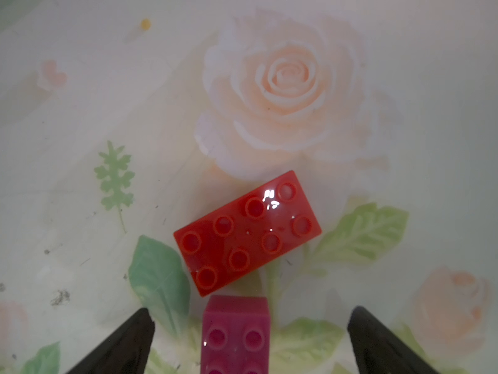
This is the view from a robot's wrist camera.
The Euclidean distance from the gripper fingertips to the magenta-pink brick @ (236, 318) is 12 mm.
